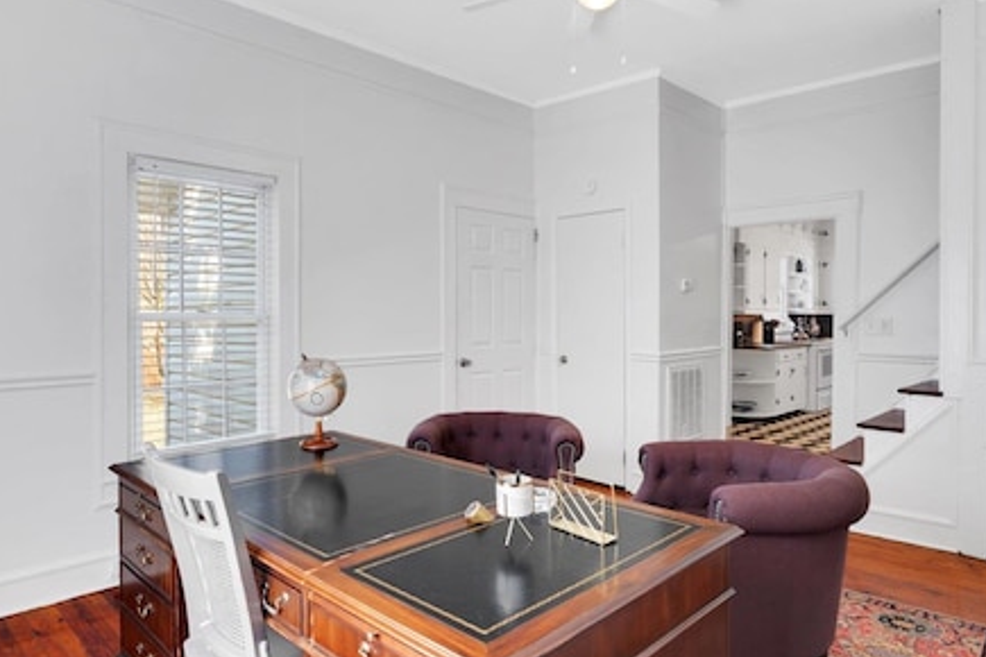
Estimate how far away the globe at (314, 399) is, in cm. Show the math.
Endpoints: (323, 358), (304, 451)
Actual size ≈ 33.7 cm
Apparent size = √((323 - 304)² + (451 - 358)²) = 95 px
Focal length ≈ 670 px
Distance from the camera = focal length · actual size / apparent size = 670 · 33.7 / 95 = 237.7 cm
